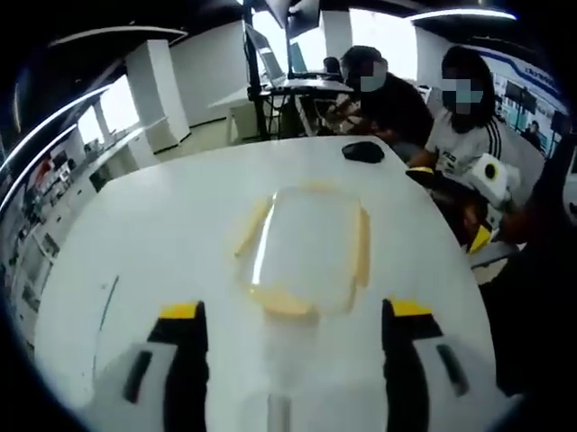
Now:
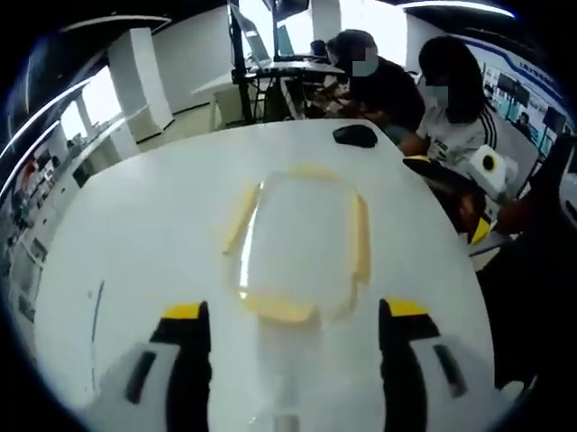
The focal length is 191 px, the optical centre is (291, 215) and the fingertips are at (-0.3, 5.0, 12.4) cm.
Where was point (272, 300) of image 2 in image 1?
[277, 295]
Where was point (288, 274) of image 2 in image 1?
[293, 274]
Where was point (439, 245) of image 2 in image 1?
[440, 254]
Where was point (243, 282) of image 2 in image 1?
[255, 279]
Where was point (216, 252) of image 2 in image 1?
[227, 254]
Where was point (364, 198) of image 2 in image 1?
[368, 211]
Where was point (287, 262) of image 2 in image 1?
[293, 264]
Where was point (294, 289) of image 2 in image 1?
[298, 287]
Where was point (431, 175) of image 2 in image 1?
[434, 186]
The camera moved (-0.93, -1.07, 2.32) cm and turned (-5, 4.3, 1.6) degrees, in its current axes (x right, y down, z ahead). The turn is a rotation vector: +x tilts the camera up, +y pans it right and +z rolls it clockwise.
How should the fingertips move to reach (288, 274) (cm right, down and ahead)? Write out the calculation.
Same point in image 1: (293, 274)
Lens distortion: too large to triangulate
Estimated depth ≈ 19.4 cm
Right of the camera = (x - centre x) * depth / focal length = (288 - 291) * 19.4 / 191 = -0.3 cm
Down from the camera = (y - centre y) * depth / focal length = (274 - 215) * 19.4 / 191 = 6.0 cm
Offset = (right, down, depth) - fingertips = (-0.3, 6.0, 19.4) - (-0.3, 5.0, 12.4) = (0.0, 1.0, 7.0) cm
Would the fingertips close on that exact spot? no
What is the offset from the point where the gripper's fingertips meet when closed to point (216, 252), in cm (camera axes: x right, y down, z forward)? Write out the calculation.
Same point in image 1: (227, 254)
Lens distortion: too large to triangulate
Estimated depth ≈ 21.8 cm
Right of the camera ≈ -9.2 cm
Down from the camera ≈ 4.5 cm
Offset = (right, down, depth) - fingertips = (-9.2, 4.5, 21.8) - (-0.3, 5.0, 12.4) = (-8.9, -0.5, 9.4) cm
Would the fingertips close on that exact spot? no
